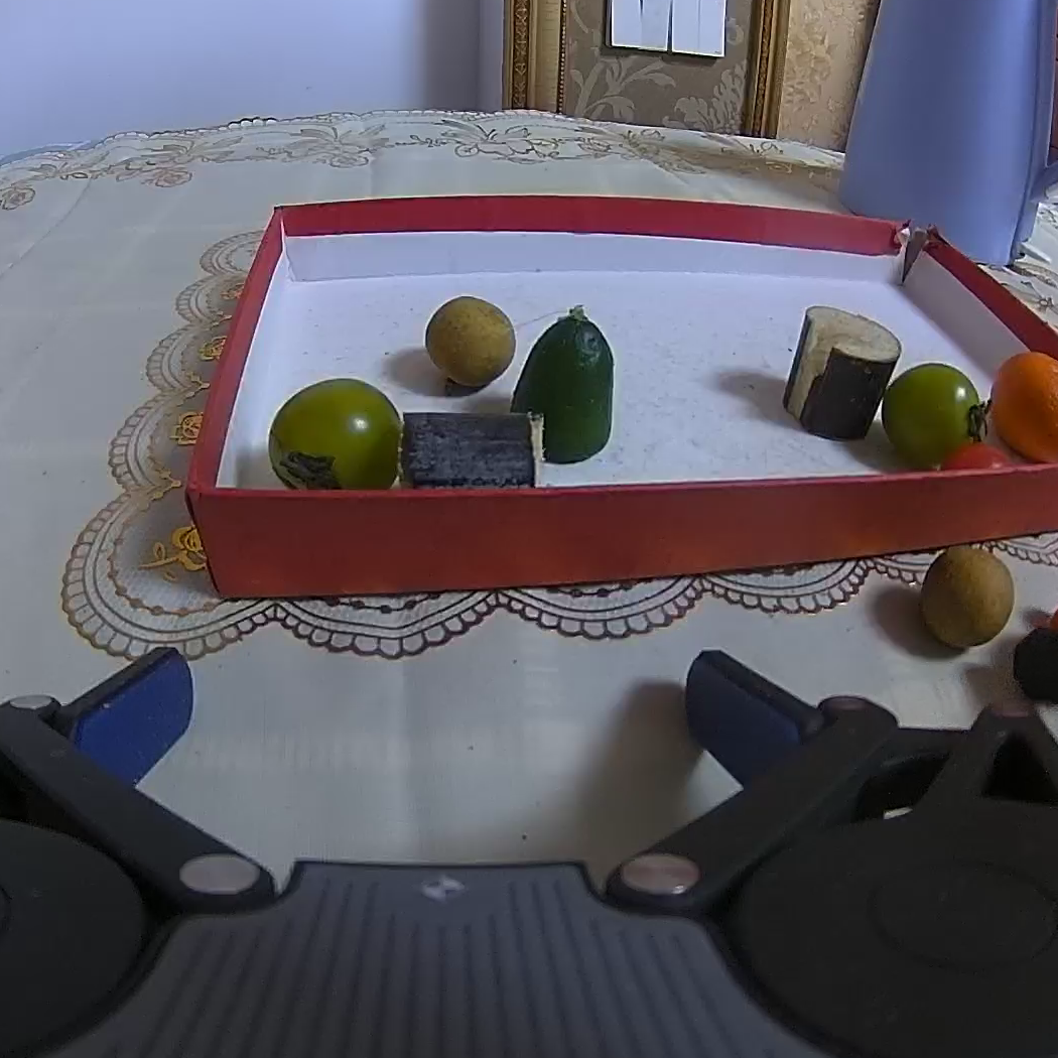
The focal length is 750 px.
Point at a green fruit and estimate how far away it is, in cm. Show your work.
Position in the image: (564, 383)
Endpoints: (536, 342), (606, 443)
Apparent size = sqrt((606 - 536)^2 + (443 - 342)^2) = 123 px
Real size: about 3.4 cm
Distance = focal length * real size / apparent size = 750 * 3.4 / 123 = 20.7 cm
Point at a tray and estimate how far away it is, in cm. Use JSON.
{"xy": [750, 283], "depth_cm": 31.1}
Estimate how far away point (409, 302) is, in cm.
28.7
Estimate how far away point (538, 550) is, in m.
0.162
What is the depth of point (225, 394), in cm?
18.5
